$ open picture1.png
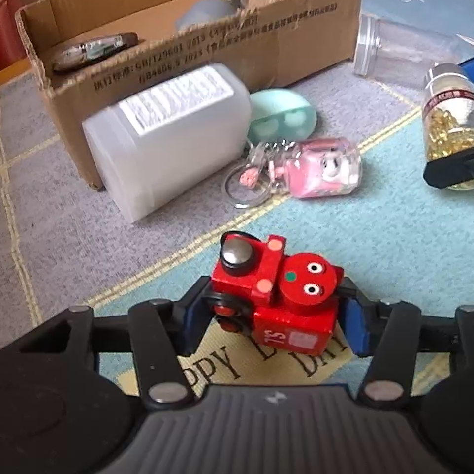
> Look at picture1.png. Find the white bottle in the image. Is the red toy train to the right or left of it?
right
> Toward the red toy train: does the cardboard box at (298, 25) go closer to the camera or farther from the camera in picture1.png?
closer
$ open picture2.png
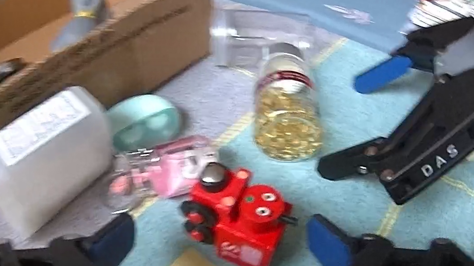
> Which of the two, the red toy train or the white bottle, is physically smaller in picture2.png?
red toy train
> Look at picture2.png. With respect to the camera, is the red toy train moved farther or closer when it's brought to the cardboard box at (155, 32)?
farther
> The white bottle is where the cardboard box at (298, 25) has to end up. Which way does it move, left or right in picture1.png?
left
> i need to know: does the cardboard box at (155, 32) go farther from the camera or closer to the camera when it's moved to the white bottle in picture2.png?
closer
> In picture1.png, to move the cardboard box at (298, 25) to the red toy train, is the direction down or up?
down
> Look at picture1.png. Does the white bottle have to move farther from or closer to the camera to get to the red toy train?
closer
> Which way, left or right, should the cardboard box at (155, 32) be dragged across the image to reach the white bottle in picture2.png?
left
